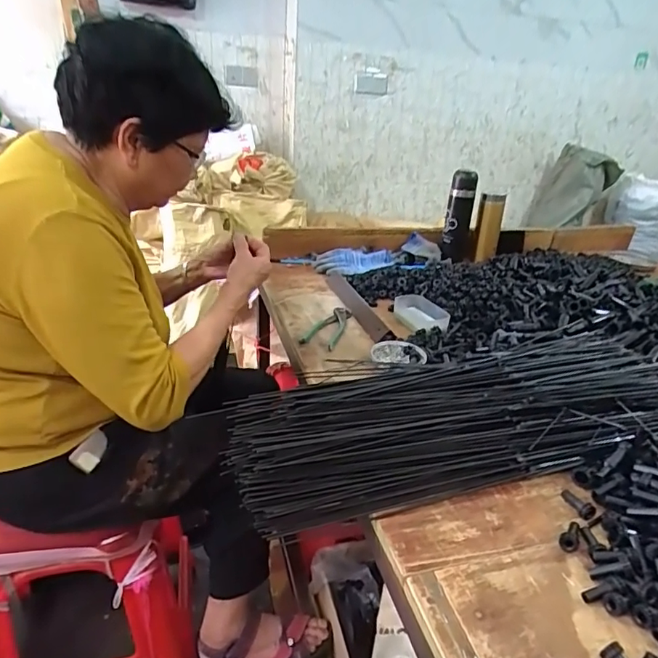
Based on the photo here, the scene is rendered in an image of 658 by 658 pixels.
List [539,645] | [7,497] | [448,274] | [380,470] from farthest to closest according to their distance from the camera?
[448,274], [7,497], [380,470], [539,645]

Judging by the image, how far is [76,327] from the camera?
2.060 feet

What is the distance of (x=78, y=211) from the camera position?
623 mm

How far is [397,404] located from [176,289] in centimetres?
55.7

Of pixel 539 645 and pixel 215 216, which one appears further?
pixel 215 216

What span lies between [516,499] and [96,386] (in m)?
0.54

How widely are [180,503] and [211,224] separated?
1.36 m

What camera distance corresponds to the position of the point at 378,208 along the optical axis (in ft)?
8.99

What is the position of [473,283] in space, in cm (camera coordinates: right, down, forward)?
(29.4, -9.2, 100.5)

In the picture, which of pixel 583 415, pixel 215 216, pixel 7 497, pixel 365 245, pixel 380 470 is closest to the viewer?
pixel 380 470

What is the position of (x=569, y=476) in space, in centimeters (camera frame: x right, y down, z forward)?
(28.3, 17.4, 58.4)

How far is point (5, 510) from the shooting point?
75.6 centimetres

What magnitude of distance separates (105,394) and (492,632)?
52.9 centimetres

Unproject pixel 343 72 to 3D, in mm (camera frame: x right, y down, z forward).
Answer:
(69, -1249, 2419)

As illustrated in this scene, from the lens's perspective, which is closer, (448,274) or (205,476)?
(205,476)

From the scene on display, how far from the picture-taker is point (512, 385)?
2.124ft

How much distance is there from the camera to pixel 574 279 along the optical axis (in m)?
1.06

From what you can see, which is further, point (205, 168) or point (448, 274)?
point (205, 168)

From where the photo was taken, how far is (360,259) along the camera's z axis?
3.915 feet

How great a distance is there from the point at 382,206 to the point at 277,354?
165.2cm

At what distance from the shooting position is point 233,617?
2.963 feet

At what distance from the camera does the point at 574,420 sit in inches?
23.53

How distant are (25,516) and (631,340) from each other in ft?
3.36
